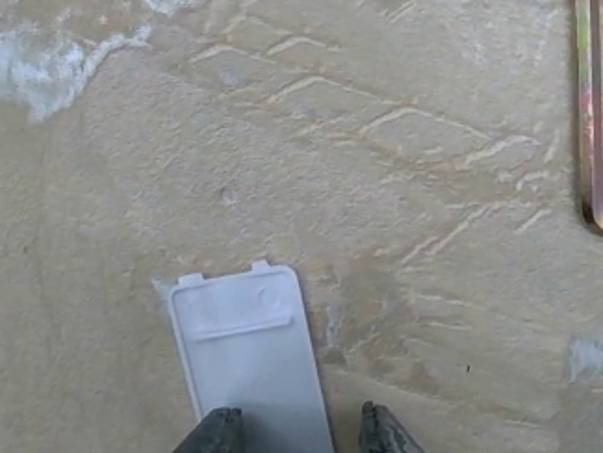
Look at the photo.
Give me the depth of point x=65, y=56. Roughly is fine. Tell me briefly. Approximately 141 mm.
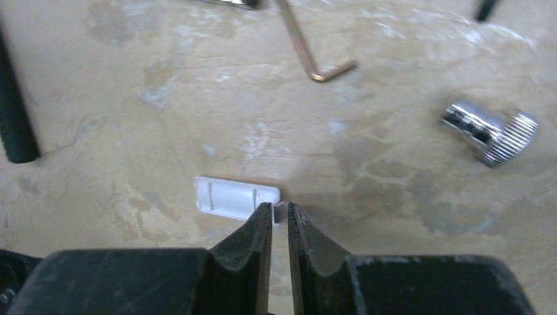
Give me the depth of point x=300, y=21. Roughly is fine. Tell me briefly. Approximately 135 mm.
